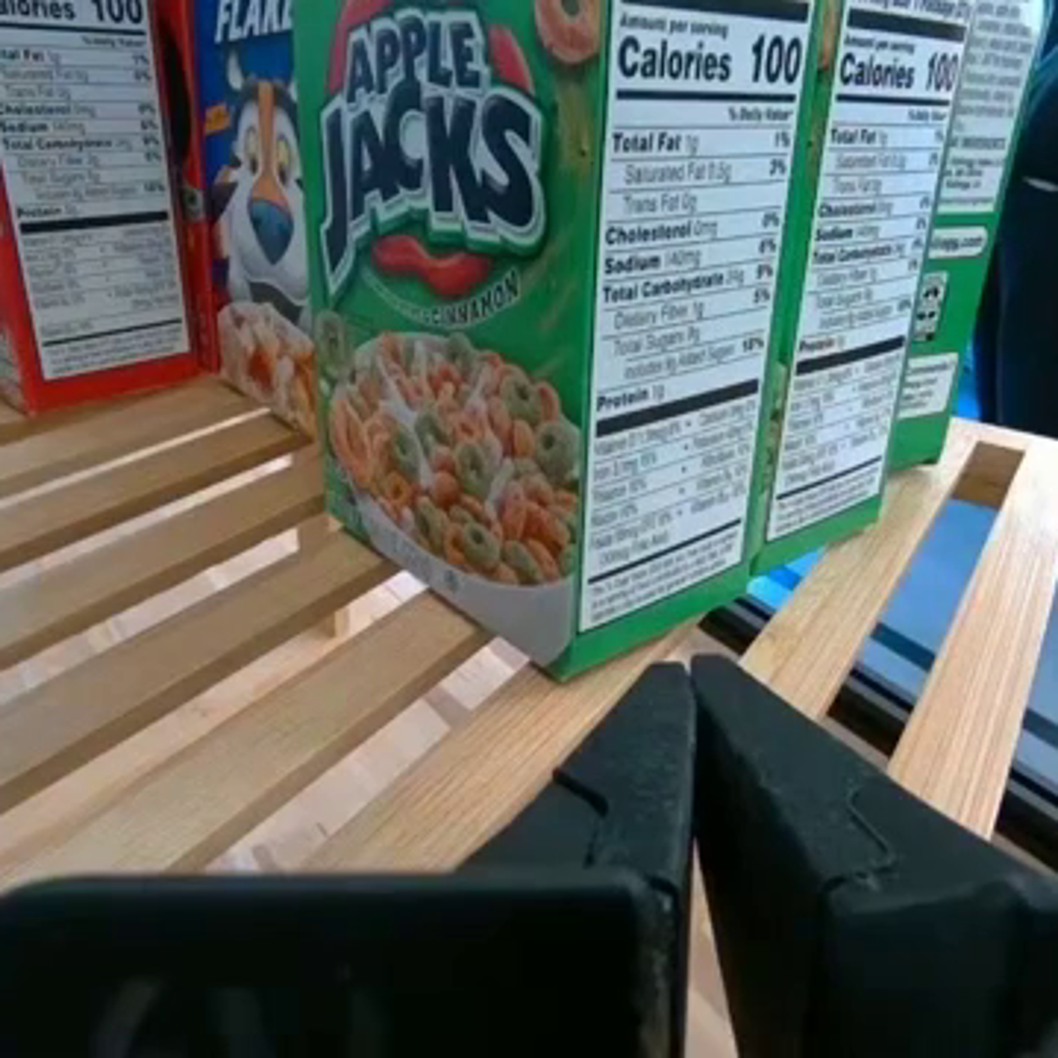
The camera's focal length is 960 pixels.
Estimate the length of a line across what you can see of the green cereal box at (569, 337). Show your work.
True span ≈ 8.2 cm
Edge pixels: (315, 337), (768, 337)
Apparent span = 768 - 315 = 453 px
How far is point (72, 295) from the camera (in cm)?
22.1
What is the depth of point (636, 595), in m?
0.159
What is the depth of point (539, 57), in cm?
12.3
